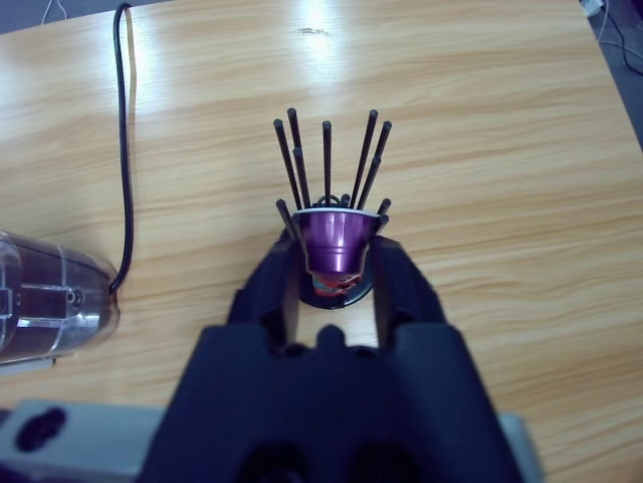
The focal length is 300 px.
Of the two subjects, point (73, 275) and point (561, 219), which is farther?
point (561, 219)

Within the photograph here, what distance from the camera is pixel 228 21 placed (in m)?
0.36

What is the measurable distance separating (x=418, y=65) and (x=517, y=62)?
0.13 metres

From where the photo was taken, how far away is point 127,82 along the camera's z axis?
345 millimetres

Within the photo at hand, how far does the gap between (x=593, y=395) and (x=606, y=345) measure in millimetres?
54

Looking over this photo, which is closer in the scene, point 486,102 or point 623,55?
point 486,102

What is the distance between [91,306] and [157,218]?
10.4 cm

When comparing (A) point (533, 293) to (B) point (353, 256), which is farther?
(A) point (533, 293)

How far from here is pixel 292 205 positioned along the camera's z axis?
1.064ft

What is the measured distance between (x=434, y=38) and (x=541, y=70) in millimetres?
140

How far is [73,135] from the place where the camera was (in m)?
0.33

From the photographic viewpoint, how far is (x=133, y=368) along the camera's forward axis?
0.29 meters

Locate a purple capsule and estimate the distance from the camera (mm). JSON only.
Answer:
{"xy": [336, 239], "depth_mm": 106}

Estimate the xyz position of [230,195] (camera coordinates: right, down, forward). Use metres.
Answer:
(-0.108, -0.065, 0.324)

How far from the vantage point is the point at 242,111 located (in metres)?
0.34

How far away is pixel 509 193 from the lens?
1.098 feet

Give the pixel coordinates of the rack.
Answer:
(327, 161)

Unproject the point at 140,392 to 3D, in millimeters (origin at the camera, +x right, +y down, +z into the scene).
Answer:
(-182, 132, 284)

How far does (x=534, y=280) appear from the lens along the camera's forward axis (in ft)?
1.04
